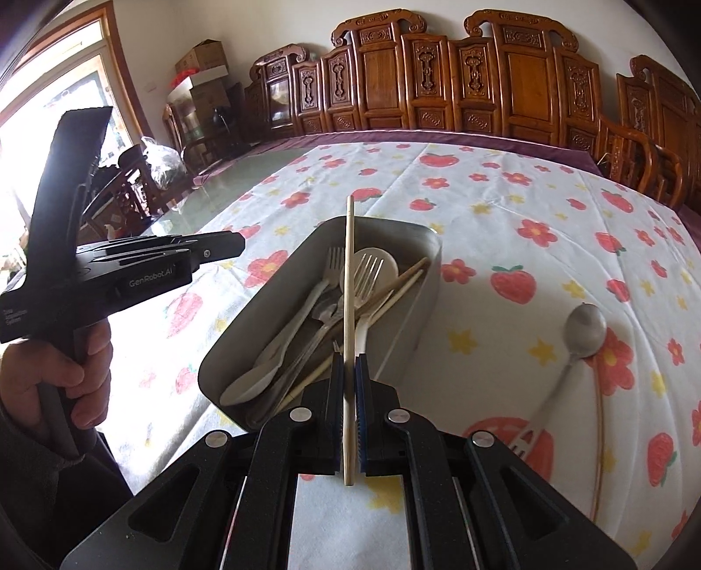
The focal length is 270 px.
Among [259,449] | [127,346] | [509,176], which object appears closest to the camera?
[259,449]

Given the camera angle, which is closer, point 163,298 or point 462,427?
point 462,427

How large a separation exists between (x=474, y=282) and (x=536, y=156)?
0.841 m

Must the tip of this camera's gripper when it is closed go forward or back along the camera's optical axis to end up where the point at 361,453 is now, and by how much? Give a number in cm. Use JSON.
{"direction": "back", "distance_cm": 5.9}

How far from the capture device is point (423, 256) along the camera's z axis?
0.792 ft

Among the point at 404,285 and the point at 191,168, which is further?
the point at 191,168

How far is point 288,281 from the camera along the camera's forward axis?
0.240 meters

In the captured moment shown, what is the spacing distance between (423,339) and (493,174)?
0.365 metres

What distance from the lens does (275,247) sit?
1.169ft

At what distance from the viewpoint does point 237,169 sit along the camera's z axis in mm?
765

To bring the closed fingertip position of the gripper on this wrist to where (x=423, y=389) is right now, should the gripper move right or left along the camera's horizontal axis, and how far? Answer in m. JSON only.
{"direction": "right", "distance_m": 0.053}

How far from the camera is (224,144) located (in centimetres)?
147.1

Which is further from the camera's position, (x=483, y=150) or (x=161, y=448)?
(x=483, y=150)

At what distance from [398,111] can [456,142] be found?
41.8 cm

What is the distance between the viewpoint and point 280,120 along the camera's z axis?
1438 millimetres

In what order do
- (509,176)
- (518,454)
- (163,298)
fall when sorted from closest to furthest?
(518,454) < (163,298) < (509,176)

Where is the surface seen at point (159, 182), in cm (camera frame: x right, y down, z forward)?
(-123.4, -73.5, 132.0)

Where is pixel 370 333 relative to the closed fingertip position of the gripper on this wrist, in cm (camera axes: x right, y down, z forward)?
(1.7, -0.5, 9.8)

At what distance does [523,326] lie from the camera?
0.645ft

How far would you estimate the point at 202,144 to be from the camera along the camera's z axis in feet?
4.455

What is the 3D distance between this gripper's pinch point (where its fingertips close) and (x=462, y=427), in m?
0.098

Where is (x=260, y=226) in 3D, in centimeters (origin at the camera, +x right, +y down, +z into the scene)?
(-14.3, -11.1, 41.0)

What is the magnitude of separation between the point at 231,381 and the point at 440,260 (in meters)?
0.196

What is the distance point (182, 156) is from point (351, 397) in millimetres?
1813

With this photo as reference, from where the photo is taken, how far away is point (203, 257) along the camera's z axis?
0.158 m

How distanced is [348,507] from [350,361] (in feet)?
0.355

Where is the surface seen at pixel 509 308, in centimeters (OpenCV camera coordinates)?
(14.4, 1.1, 21.2)
